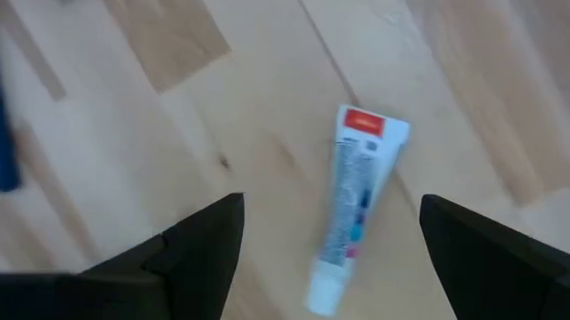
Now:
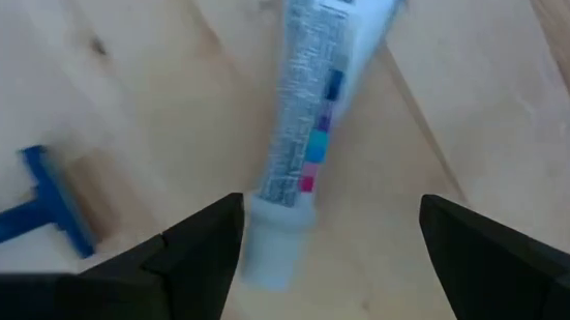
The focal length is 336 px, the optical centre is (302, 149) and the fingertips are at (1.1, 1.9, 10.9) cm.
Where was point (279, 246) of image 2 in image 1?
[332, 290]
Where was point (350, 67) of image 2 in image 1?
[375, 187]
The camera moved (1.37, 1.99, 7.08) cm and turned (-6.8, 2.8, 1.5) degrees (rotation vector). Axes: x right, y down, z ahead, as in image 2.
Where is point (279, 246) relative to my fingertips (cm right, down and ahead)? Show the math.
Same point in image 1: (332, 290)
Lens distortion: small
Corrected for the turn = (332, 290) rotated by (6.8, -2.8, -1.5) degrees = (318, 244)
Shift in x = 318 - 279 = 39 px
Pixels from centre = 318 - 302 = 16 px
Depth = (focal length * move right - pixels from centre * move ahead) / shift = (336 * 1.37 - 16 * 7.08) / 39 = (460.32 - 113.28) / 39 = 347.04 / 39 = 8.9 cm
Right of the camera = (x - centre x) * depth / focal length = (279 - 302) * 8.9 / 336 = -0.6 cm
Down from the camera = (y - centre y) * depth / focal length = (246 - 149) * 8.9 / 336 = 2.6 cm
From the fingertips = (right, down, depth) - fingertips = (-0.6, 2.6, 8.9) - (1.1, 1.9, 10.9) = (-1.7, 0.7, -2.0) cm
Is that point where the fingertips would close? yes
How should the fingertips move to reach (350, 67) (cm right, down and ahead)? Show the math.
Same point in image 1: (375, 187)
Lens distortion: small
Corrected for the turn = (375, 187) rotated by (6.8, -2.8, -1.5) degrees = (358, 145)
Shift in y = 145 - 67 = 78 px
Pixels from centre = 145 - 149 = -4 px
Depth = (focal length * move down - pixels from centre * move ahead) / shift = (336 * 1.99 - (-4) * 7.08) / 78 = (668.64 - (-28.32)) / 78 = 696.96 / 78 = 8.9 cm
Right of the camera = (x - centre x) * depth / focal length = (350 - 302) * 8.9 / 336 = 1.3 cm
Down from the camera = (y - centre y) * depth / focal length = (67 - 149) * 8.9 / 336 = -2.2 cm
From the fingertips = (right, down, depth) - fingertips = (1.3, -2.2, 8.9) - (1.1, 1.9, 10.9) = (0.2, -4.1, -2.0) cm
Is that point where the fingertips would close? no
